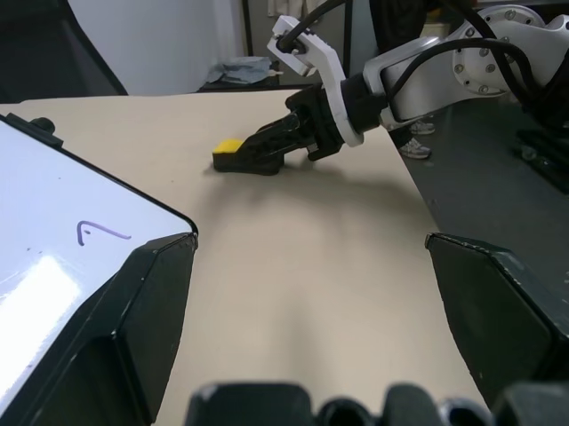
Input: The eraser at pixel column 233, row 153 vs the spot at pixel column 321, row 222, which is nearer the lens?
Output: the spot at pixel column 321, row 222
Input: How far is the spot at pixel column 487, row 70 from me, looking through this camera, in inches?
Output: I'd estimate 9.5 in.
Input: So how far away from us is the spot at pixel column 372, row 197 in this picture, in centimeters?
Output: Close to 31.3 cm.
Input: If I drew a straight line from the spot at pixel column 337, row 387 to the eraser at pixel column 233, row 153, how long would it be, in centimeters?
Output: Somewhere around 24.0 cm.
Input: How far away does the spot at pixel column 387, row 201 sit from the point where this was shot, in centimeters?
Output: Around 30.7 cm.
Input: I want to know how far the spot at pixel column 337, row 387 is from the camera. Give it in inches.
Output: The depth is 6.9 in.
